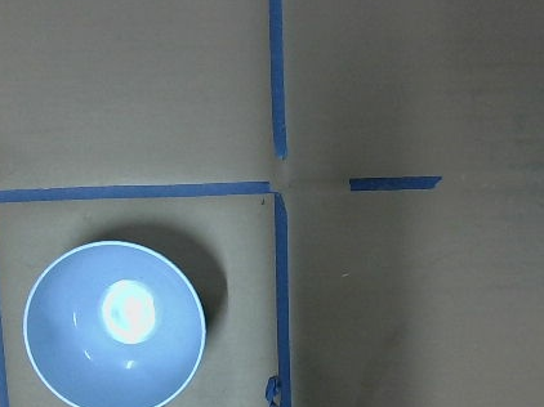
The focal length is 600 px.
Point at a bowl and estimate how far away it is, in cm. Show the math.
Pixel: (112, 318)
Edges: (23, 329), (205, 329)
Apparent span = 205 - 23 = 182 px
True span ~ 13.6 cm
Depth = focal length * true span / apparent span = 600 * 13.6 / 182 = 44.8 cm
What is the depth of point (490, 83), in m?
0.47
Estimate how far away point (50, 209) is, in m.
0.48
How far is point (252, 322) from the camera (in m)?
0.50
